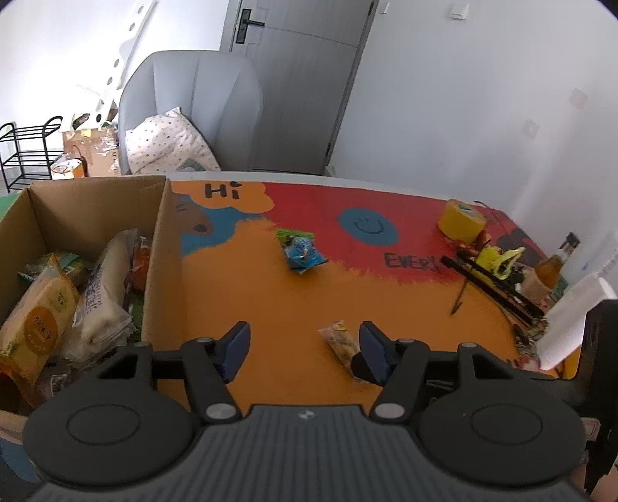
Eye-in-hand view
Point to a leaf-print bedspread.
leaf-print bedspread not found
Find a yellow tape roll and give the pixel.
(462, 220)
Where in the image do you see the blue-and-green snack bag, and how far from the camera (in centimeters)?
(301, 251), 30.4 cm
